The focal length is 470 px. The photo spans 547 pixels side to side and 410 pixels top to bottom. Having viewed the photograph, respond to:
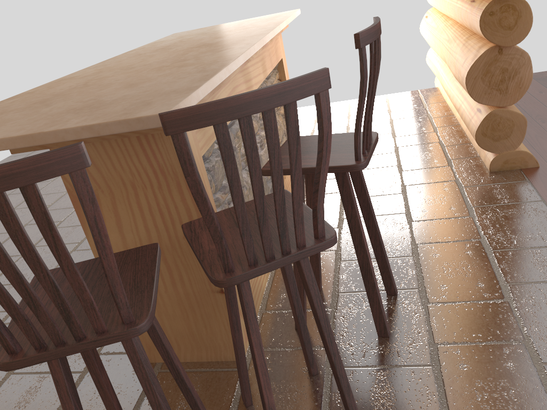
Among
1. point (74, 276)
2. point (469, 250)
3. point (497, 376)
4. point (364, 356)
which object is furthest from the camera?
point (469, 250)

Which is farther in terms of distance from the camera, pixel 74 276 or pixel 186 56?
pixel 186 56

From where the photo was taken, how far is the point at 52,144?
65.2 inches

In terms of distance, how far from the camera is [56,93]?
83.8 inches

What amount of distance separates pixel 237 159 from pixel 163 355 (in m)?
1.21

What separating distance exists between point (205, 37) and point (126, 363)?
86.0 inches

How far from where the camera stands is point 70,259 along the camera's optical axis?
1001 millimetres

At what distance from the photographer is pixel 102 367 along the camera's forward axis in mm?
1583

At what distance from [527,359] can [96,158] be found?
1.86 m

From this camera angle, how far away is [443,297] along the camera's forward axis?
7.55 feet

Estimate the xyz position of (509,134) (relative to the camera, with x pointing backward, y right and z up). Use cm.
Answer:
(-327, 163, 49)

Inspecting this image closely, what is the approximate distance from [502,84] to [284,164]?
2.01 m

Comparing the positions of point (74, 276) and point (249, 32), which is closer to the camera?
point (74, 276)

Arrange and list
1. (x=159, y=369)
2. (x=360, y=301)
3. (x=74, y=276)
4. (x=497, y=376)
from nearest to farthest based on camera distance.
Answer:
(x=74, y=276) < (x=497, y=376) < (x=159, y=369) < (x=360, y=301)

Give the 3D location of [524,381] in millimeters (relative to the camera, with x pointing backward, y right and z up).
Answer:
(-1788, 949, -666)

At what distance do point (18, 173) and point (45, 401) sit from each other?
1.73 m

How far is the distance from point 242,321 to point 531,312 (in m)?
1.29

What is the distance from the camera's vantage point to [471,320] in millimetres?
2124

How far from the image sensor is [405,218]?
3.05 m

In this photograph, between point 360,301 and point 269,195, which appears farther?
point 360,301

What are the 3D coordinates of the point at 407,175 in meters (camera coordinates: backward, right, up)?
(-3.62, 1.02, 0.22)

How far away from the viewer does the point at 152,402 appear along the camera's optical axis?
4.27 ft

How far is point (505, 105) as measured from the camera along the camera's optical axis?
3190 mm
